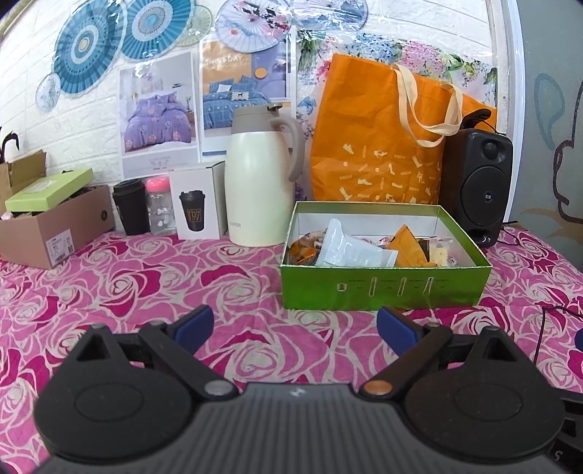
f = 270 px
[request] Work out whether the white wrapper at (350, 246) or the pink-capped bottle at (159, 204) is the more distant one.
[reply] the pink-capped bottle
